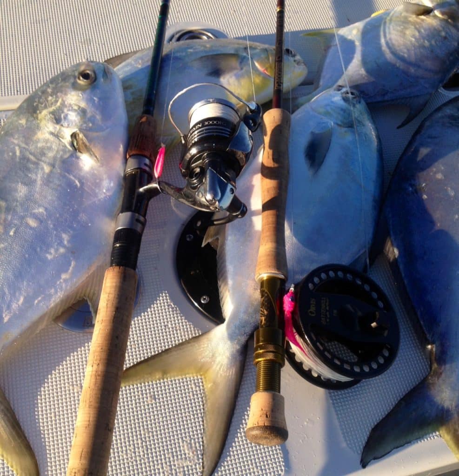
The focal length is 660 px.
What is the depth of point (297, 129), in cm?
83.8
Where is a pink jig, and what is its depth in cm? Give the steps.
Position in the image: (288, 318)
Opposite edges: (290, 288), (301, 351)
Apparent size = sqrt((301 - 290)^2 + (351 - 288)^2) = 64 px
True size: about 6.3 cm
Distance = focal length * true size / apparent size = 660 * 6.3 / 64 = 65.0 cm
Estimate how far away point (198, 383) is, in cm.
69.9
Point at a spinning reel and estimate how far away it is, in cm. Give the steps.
Position in the image: (214, 154)
Opposite edges: (206, 223), (225, 87)
Apparent size = sqrt((225 - 206)^2 + (223 - 87)^2) = 137 px
True size: about 13.5 cm
Distance = focal length * true size / apparent size = 660 * 13.5 / 137 = 65.0 cm
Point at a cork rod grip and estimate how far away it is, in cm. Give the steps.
Position in the image: (274, 194)
Opposite edges: (271, 274), (278, 108)
Apparent size = sqrt((278 - 271)^2 + (274 - 108)^2) = 166 px
True size: about 18.0 cm
Distance = focal length * true size / apparent size = 660 * 18.0 / 166 = 71.6 cm
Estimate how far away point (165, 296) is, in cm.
75.6
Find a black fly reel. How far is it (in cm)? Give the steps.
Position in the image: (342, 328)
Opposite edges: (336, 264), (345, 387)
Apparent size = sqrt((345 - 336)^2 + (387 - 264)^2) = 123 px
True size: about 12.0 cm
Distance = focal length * true size / apparent size = 660 * 12.0 / 123 = 64.4 cm
